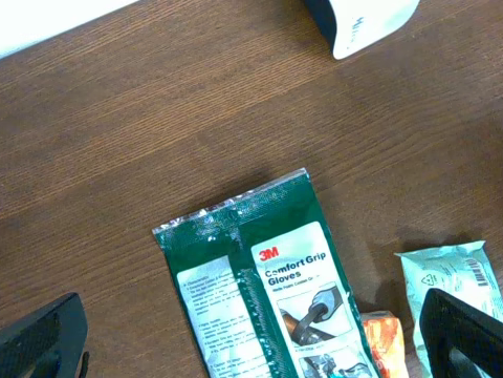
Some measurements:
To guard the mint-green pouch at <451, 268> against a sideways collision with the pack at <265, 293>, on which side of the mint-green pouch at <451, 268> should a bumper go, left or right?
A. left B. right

A. left

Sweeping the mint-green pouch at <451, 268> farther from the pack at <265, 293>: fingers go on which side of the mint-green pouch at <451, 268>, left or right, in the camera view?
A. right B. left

B. left

